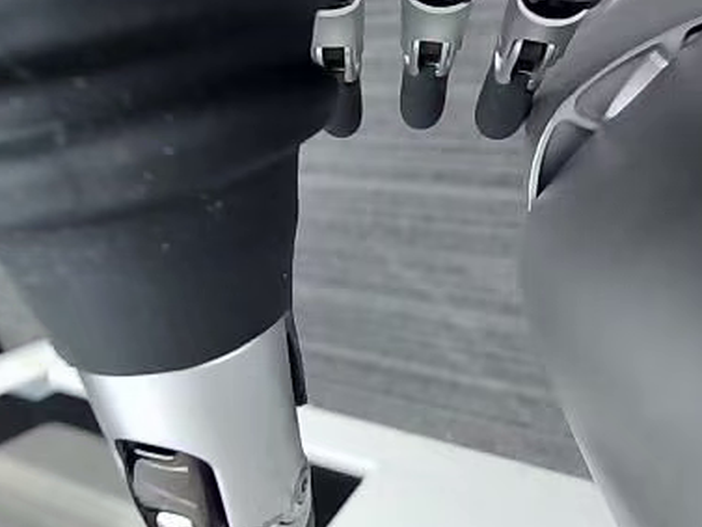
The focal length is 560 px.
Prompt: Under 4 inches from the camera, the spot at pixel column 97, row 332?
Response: Yes.

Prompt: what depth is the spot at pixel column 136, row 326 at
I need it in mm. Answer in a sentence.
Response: From the viewpoint of this photo, the spot at pixel column 136, row 326 is 60 millimetres away.

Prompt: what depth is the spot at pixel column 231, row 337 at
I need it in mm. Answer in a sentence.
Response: In camera coordinates, the spot at pixel column 231, row 337 has a depth of 67 millimetres.

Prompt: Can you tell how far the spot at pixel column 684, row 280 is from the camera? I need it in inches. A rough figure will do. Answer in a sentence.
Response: The spot at pixel column 684, row 280 sits 4 inches from the camera.

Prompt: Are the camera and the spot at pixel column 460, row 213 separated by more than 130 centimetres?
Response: No.

